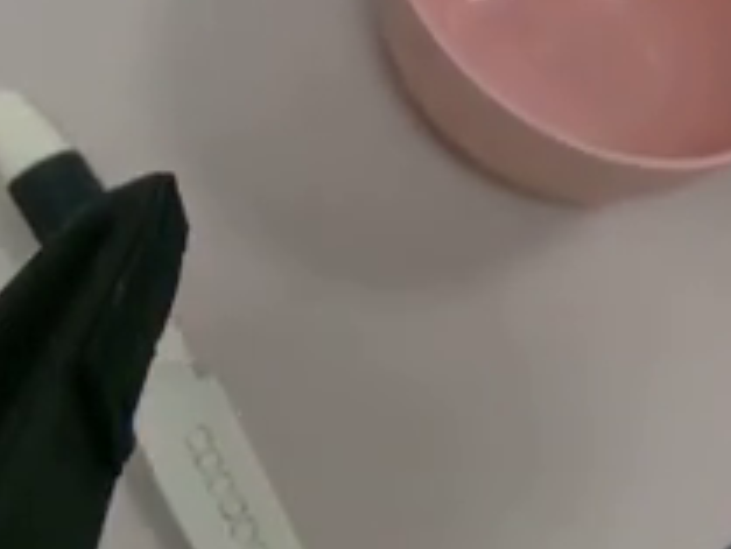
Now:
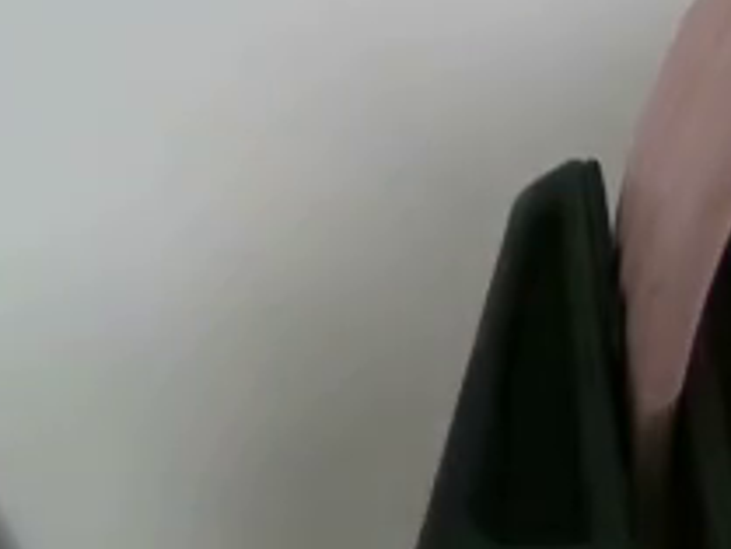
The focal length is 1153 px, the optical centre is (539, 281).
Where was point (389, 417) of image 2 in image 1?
[336, 158]
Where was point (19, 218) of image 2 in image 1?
[109, 23]
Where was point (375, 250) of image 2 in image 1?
[328, 64]
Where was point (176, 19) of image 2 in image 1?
out of view
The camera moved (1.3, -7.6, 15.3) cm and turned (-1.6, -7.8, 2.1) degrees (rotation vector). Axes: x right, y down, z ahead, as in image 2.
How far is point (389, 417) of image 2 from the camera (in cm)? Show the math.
In image 1: (336, 158)
Lens distortion: small
Corrected for the turn = (336, 158) rotated by (1.6, 7.8, -2.1) degrees = (490, 132)
Shift in y = 132 − 417 = -285 px
Pixels from centre = 132 − 281 = -149 px
Depth = (focal length × move down − pixels from centre × move ahead) / shift = (1153 × (-7.6) − (-149) × 15.3) / (-285) = (-8762.8 − (-2279.7)) / (-285) = -6483.1 / (-285) = 22.7 cm
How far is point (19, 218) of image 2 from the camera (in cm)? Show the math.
In image 1: (109, 23)
Lens distortion: small
Corrected for the turn = (109, 23) rotated by (1.6, 7.8, -2.1) degrees = (269, 13)
Shift in x = 269 − 19 = 250 px
Pixels from centre = 269 − 539 = -270 px
Depth = (focal length × move right − pixels from centre × move ahead) / shift = (1153 × 1.3 − (-270) × 15.3) / 250 = (1498.9 − (-4131)) / 250 = 5629.9 / 250 = 22.5 cm
